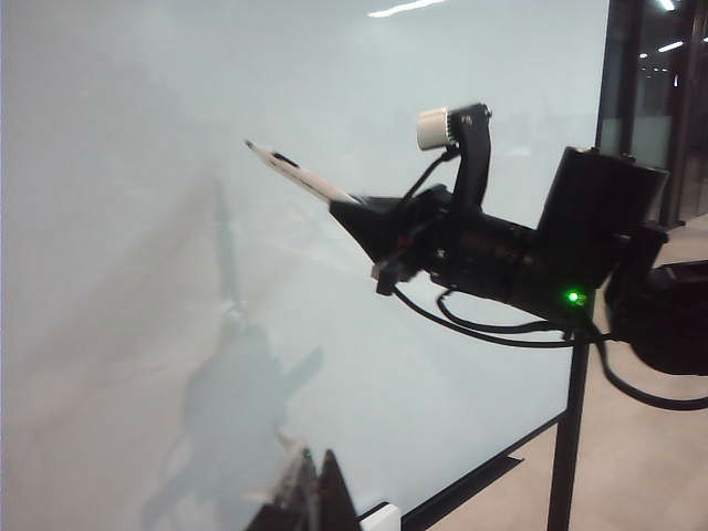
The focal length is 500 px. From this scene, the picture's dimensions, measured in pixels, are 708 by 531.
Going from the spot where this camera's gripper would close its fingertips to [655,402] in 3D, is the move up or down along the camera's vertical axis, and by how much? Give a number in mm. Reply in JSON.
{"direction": "down", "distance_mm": 50}

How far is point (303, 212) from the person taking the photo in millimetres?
534

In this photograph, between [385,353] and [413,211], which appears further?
[385,353]

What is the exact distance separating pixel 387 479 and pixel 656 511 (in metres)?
1.38

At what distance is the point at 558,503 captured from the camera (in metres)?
1.10

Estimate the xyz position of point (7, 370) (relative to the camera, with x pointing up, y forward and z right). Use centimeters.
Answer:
(-8.1, 39.4, -27.9)

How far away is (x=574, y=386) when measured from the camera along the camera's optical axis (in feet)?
3.30

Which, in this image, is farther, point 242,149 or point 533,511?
point 533,511

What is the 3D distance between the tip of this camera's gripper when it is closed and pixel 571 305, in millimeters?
266

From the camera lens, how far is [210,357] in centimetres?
50.3

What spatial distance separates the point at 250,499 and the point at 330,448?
0.365 feet

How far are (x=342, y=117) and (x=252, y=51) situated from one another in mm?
116

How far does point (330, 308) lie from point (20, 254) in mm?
305

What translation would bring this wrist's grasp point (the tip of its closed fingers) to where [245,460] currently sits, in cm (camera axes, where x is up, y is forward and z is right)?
(-17.6, 46.2, -12.2)

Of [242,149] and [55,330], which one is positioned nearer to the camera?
[55,330]

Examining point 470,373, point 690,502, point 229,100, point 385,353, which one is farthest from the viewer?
point 690,502

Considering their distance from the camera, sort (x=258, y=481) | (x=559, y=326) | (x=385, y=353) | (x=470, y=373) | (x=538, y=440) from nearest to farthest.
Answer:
(x=559, y=326) → (x=258, y=481) → (x=385, y=353) → (x=470, y=373) → (x=538, y=440)

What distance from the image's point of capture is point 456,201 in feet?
1.11

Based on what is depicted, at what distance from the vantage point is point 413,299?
671 mm

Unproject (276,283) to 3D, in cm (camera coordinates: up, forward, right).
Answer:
(-1.8, 53.3, -9.3)

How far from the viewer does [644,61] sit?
13.627 ft

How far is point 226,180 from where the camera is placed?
47.3 cm

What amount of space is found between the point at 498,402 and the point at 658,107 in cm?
463.2

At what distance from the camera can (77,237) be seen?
406 mm

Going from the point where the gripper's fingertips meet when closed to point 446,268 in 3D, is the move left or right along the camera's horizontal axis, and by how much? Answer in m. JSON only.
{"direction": "right", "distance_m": 0.067}

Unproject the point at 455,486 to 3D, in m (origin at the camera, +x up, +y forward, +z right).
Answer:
(-0.356, 0.818, 0.149)

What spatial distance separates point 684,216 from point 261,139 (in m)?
5.73
